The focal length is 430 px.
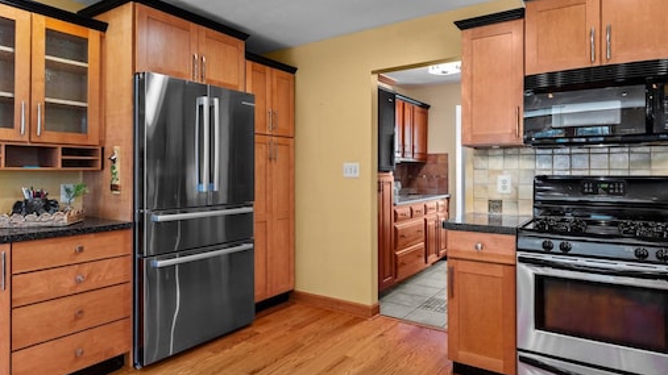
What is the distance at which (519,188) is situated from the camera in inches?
112

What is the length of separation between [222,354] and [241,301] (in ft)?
1.45

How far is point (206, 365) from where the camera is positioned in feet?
8.86

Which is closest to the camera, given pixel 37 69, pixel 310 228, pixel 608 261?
pixel 608 261

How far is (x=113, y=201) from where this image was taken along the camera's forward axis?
272cm

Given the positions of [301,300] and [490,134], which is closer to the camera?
[490,134]

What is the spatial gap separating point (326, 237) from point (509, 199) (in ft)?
5.29

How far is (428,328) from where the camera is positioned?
11.0ft

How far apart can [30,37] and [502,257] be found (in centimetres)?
297

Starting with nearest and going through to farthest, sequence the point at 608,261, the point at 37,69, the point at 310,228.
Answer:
the point at 608,261
the point at 37,69
the point at 310,228

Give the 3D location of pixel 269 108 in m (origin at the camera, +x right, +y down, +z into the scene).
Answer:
(-0.56, -0.69, 3.69)

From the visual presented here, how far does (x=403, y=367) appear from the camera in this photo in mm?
2698

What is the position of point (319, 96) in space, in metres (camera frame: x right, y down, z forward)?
(-0.13, -0.83, 3.83)

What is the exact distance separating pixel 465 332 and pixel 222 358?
5.06 ft

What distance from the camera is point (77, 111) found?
2.72 meters

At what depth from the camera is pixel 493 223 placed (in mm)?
2504

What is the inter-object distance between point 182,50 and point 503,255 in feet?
7.97

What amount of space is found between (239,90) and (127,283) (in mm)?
1606

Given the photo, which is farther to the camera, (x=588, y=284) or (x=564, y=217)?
(x=564, y=217)

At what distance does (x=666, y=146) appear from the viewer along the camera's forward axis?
95.8 inches

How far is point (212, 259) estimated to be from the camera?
297 cm

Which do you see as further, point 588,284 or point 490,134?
point 490,134

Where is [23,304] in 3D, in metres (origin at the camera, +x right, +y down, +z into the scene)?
(-1.58, 0.59, 2.17)
